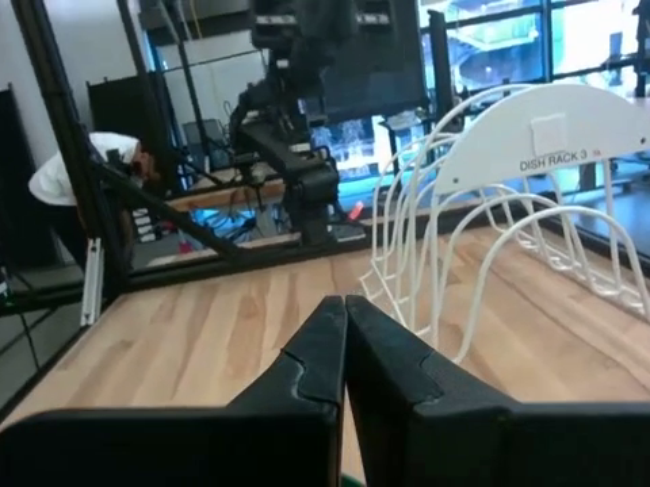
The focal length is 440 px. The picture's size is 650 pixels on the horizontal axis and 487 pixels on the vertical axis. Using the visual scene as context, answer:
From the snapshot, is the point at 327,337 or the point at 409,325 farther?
the point at 409,325

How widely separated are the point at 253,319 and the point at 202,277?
8.97 inches

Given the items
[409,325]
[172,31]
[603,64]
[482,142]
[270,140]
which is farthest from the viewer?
[603,64]

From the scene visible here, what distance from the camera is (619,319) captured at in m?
0.441

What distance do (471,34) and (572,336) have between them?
411.7 cm

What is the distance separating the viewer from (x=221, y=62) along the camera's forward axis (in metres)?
3.339

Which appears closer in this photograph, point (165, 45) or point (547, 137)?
point (547, 137)

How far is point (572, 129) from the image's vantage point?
32.0cm

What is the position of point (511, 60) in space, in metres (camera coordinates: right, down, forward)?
(1.642, -1.620, 3.905)

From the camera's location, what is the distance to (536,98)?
0.315 m

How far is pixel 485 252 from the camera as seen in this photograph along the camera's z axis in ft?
2.214

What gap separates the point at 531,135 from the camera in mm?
318

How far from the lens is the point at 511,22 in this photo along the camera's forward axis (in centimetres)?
385.1

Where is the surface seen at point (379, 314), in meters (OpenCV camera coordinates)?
(0.012, 0.015, 0.094)

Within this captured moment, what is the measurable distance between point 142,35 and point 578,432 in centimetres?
372.7

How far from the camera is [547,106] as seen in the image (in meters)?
0.316

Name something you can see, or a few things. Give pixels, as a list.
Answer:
- rack [520, 218]

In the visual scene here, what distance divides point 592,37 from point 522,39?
1.789 feet
